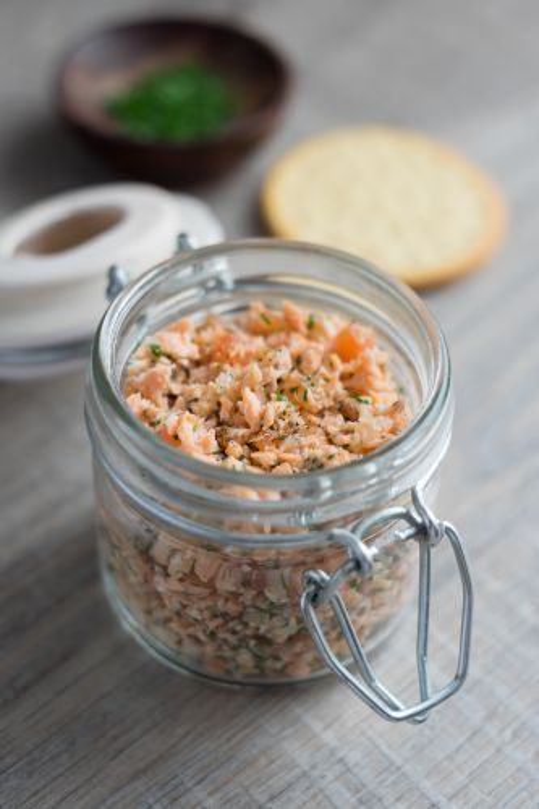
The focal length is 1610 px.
[request] Compute the depth of the green herb garnish in camera coordinates. No need to be exact. Don't use digits.
[reply] fifty-three centimetres
[request] How about the wooden bowl, does it exceed 3 centimetres across? Answer yes or no.
[reply] yes
[request] Determine whether the salmon spread at (263, 431) is narrower than 3 centimetres. Answer yes or no.
[reply] no
